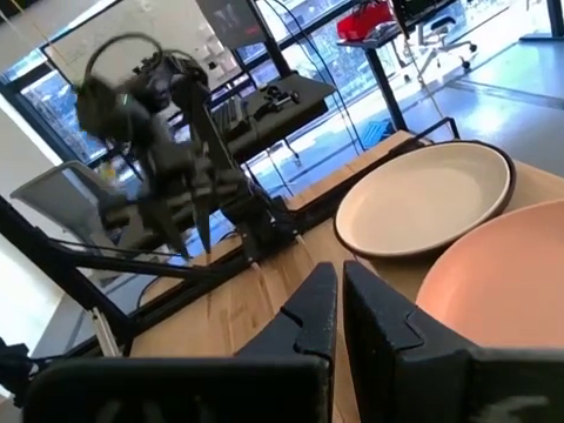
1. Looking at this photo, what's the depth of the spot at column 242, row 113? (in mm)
1197
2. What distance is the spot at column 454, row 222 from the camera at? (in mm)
370
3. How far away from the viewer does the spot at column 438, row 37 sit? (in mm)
3294
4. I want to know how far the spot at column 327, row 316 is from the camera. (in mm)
71
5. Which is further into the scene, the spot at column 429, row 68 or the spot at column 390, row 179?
spot at column 429, row 68
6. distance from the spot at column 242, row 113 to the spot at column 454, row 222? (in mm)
933
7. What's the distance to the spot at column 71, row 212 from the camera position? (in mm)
2016
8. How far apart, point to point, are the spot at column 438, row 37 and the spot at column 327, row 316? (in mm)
3843
